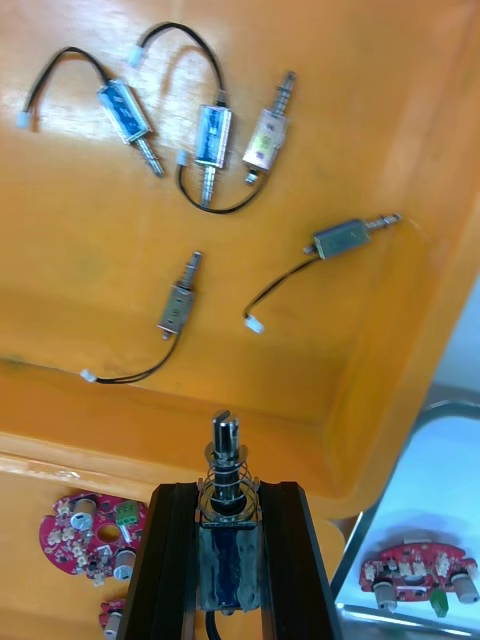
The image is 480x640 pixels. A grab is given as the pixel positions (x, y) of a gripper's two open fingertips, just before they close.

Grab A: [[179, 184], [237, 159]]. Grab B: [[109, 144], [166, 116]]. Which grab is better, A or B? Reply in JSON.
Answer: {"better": "B", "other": "misses"}

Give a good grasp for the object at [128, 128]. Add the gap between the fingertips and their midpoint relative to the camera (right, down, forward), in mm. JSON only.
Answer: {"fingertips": [[112, 150], [167, 115]], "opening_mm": 37, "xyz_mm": [-51, -100, 220]}

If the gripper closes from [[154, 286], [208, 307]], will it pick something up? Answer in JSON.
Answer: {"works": true}

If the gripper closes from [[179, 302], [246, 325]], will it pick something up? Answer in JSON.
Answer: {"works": false, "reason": "finger_hits_object"}

